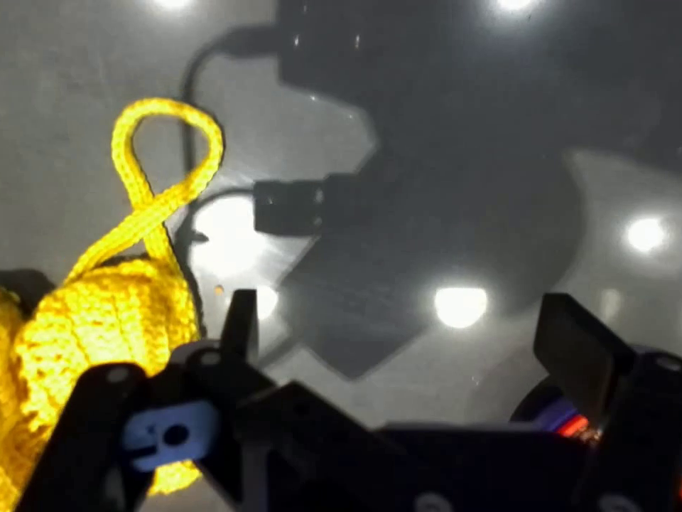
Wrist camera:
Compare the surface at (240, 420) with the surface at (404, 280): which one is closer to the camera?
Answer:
The surface at (240, 420).
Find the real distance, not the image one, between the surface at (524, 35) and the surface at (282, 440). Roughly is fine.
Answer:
30cm.
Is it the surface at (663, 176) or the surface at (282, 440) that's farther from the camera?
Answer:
The surface at (663, 176).
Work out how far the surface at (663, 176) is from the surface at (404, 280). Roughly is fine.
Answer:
17cm.
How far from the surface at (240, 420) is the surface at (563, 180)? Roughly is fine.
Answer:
29cm.
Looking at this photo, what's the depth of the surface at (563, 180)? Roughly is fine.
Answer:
33cm.
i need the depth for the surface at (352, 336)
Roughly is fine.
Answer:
33cm.
